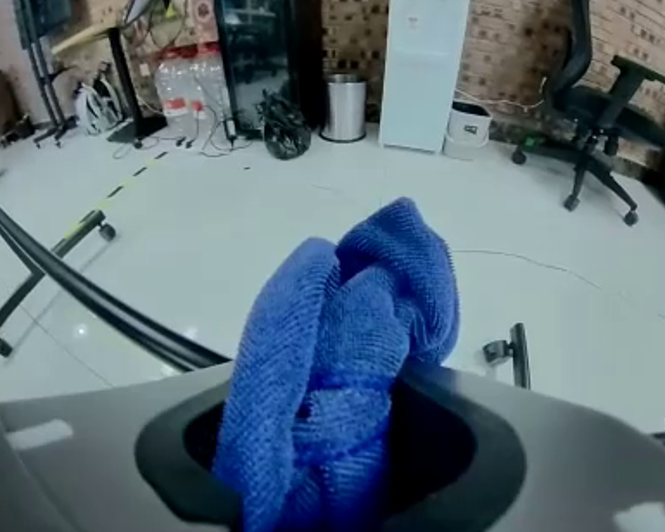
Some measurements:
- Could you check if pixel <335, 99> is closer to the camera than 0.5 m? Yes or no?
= no
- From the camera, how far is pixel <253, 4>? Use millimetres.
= 713
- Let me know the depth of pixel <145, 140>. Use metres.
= 1.291
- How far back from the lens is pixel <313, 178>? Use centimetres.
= 94.2
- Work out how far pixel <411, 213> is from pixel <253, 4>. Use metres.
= 1.223
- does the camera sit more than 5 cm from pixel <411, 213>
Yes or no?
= yes
